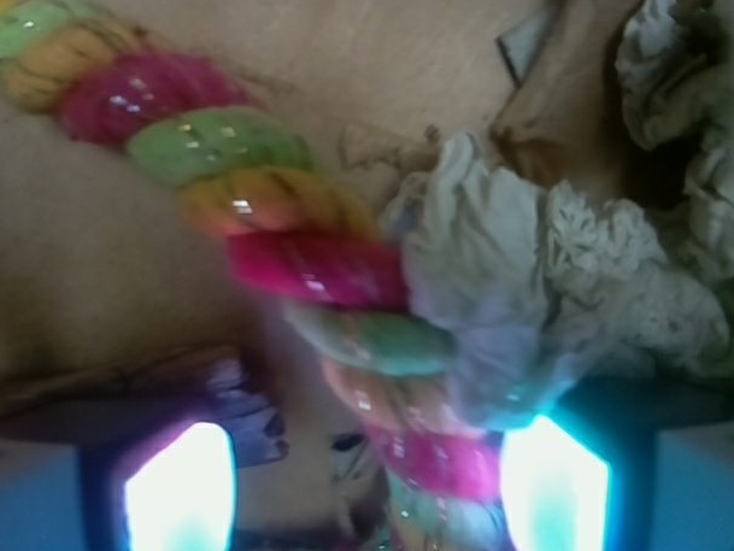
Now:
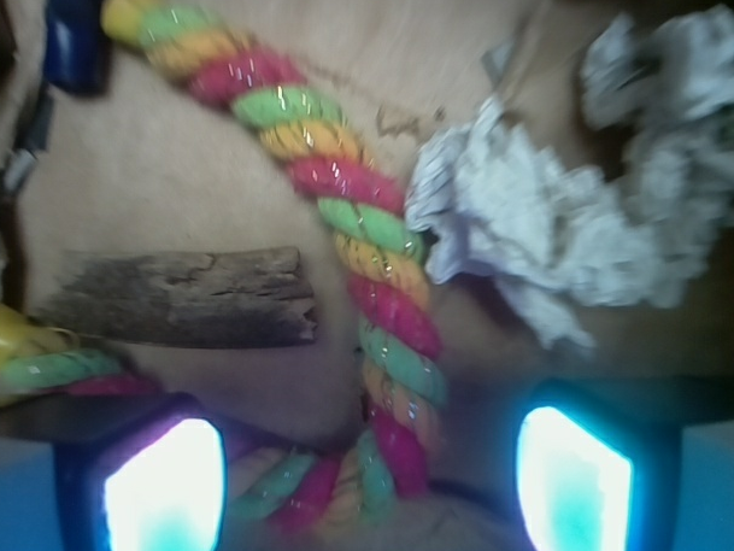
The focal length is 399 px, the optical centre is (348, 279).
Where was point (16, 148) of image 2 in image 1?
out of view
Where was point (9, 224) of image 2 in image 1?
out of view
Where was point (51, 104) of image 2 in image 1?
out of view
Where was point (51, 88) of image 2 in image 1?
out of view
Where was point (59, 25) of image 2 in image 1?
out of view
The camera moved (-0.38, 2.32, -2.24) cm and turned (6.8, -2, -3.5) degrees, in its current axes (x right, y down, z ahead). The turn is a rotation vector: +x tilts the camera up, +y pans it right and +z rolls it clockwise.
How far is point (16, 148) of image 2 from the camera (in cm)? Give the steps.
In image 1: out of view, so can't triangulate
Depth ~ 8.9 cm
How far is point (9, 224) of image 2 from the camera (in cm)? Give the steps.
In image 1: out of view, so can't triangulate
Depth ~ 9.4 cm
